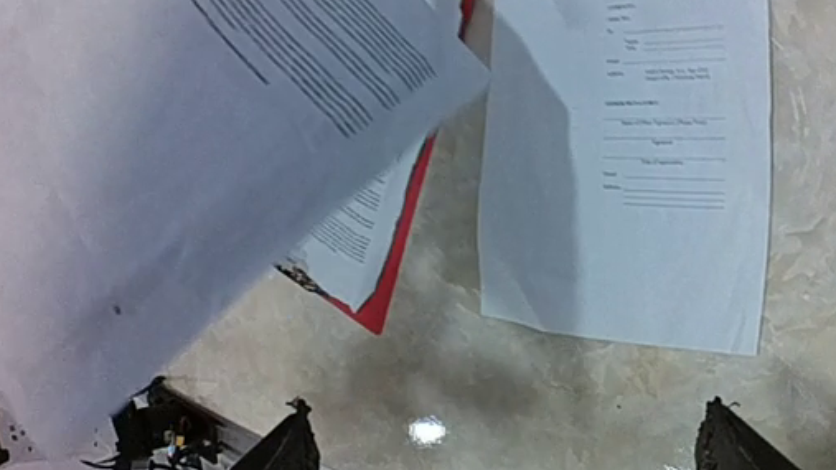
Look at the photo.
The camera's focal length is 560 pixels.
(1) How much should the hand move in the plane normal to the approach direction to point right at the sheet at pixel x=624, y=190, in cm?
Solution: right by 8.3 cm; down by 9.1 cm
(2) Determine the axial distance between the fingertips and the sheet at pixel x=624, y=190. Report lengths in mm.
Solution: around 266 mm
